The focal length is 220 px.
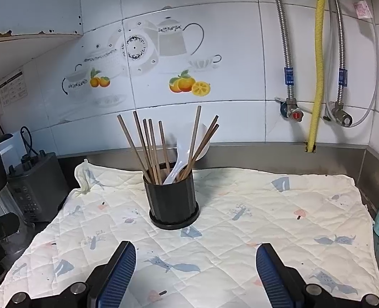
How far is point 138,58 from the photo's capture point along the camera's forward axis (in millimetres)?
506

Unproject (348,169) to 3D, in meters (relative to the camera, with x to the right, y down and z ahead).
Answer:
(0.447, 0.025, 0.495)

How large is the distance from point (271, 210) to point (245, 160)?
0.14 m

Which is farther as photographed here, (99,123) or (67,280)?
(99,123)

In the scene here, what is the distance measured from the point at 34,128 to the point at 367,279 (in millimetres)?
1012

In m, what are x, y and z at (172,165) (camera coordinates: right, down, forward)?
(-0.039, 0.028, 0.494)

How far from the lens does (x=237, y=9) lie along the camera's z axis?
0.42 m

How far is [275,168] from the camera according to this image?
538 mm

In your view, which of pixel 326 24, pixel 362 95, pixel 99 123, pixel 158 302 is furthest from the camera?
pixel 99 123

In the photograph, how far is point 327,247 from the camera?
0.33 meters

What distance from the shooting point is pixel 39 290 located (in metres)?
0.29

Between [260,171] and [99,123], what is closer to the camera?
[260,171]

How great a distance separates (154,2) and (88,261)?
0.61 m

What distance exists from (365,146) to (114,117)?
719mm

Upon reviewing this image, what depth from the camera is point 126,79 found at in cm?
53.3

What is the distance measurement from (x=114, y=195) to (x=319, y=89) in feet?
2.00

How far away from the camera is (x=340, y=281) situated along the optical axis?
9.86 inches

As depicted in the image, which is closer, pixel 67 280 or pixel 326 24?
pixel 67 280

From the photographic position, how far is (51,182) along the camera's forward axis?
1.752ft

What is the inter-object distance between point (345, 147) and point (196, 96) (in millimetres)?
421

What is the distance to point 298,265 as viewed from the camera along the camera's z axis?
305mm

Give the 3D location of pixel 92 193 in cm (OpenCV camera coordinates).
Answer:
(-29.7, 11.2, 61.1)

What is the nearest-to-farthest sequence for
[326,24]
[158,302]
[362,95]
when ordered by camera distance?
[158,302], [326,24], [362,95]
